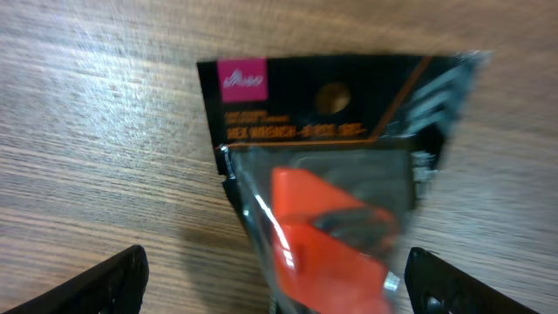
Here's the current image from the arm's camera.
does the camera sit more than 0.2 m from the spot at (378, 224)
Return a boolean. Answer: False
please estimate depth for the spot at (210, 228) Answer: 0.111 m
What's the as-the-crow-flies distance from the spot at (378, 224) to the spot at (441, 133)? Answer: 0.041 m
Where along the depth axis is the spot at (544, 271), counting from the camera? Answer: 0.110 m
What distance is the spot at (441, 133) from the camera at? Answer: 0.103 m
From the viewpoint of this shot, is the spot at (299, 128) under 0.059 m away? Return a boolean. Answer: False
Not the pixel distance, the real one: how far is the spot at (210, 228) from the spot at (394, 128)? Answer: 0.079 m
